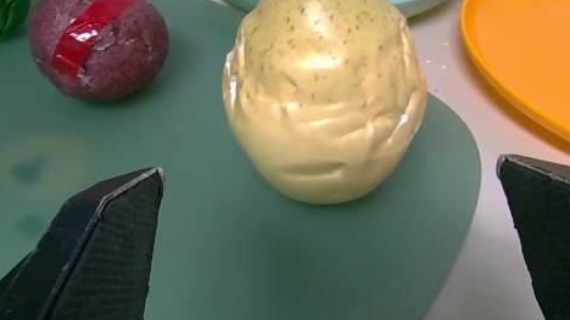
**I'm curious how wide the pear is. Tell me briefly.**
To grasp the pear, the gripper must open about 2.7 inches.

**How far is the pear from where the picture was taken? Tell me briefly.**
In camera coordinates, the pear has a depth of 5.5 inches.

